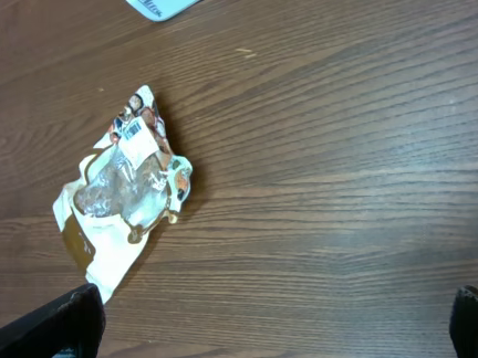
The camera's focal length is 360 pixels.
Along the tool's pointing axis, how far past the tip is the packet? Around 0.280 meters.
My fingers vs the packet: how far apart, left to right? Left: 0.163 meters.
